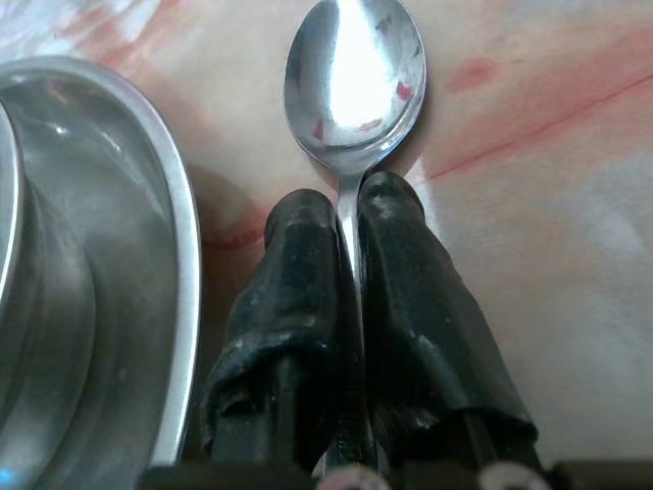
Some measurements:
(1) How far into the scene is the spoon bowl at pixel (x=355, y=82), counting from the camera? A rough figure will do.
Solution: 11 cm
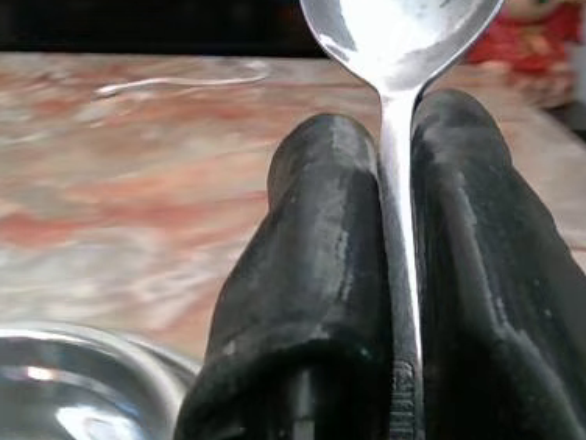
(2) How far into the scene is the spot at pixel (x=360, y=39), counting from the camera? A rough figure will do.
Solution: 12 cm
